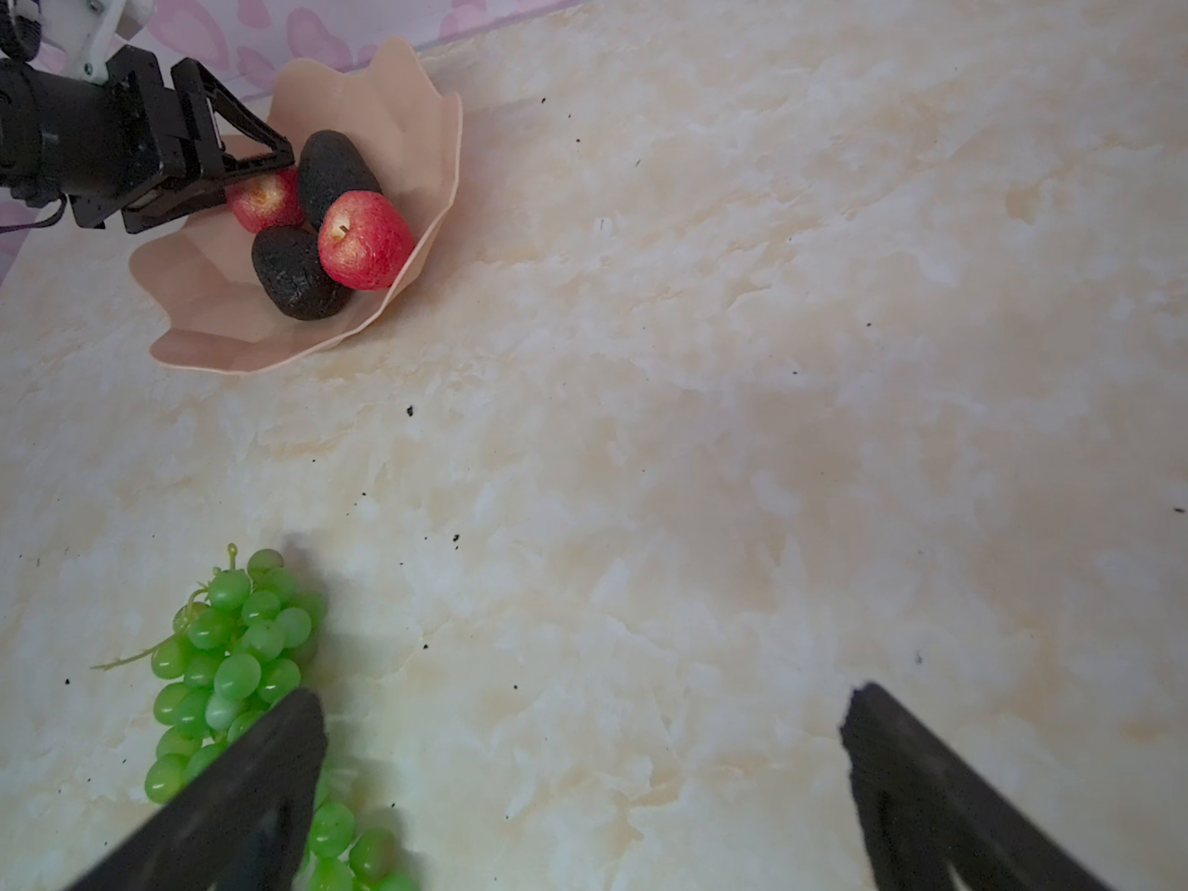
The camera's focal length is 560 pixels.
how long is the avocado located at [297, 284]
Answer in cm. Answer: 6.8
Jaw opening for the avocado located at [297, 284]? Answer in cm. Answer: 3.8
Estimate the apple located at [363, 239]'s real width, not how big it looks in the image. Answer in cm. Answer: 5.3
